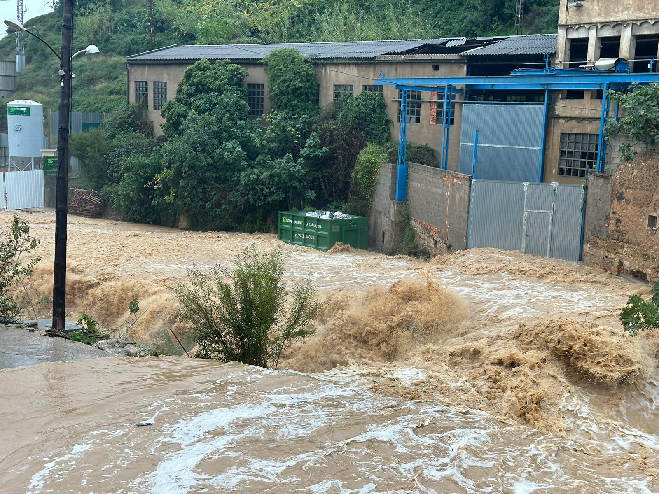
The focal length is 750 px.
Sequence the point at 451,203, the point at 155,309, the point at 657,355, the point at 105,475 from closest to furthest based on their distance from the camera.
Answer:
the point at 105,475 → the point at 657,355 → the point at 155,309 → the point at 451,203

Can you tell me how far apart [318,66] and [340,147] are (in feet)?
15.0

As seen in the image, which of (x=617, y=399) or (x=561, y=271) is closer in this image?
(x=617, y=399)

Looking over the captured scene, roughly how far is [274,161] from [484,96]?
9.24 m

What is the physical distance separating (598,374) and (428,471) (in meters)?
4.91

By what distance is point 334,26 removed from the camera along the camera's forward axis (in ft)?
161

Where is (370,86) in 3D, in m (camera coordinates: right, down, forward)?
(1.76, -6.94, 32.41)

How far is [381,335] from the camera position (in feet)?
56.6

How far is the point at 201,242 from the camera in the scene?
97.1 feet

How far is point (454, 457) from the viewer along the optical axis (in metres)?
10.7

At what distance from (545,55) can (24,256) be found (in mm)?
20188

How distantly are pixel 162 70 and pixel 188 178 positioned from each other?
29.1ft

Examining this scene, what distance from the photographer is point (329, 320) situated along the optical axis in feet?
60.6

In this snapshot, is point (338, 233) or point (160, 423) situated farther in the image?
point (338, 233)

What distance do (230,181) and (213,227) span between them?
2.30m

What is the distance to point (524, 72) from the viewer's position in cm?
2411

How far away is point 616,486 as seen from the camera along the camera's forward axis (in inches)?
399

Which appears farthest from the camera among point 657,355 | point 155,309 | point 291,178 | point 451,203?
point 291,178

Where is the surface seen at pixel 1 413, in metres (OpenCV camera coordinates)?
(-5.08, 2.58, 11.61)

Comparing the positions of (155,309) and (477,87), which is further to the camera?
(477,87)

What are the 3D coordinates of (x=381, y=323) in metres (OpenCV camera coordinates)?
(1.22, 1.79, 17.50)

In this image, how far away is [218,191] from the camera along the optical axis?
109 ft

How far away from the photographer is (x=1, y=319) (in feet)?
57.3
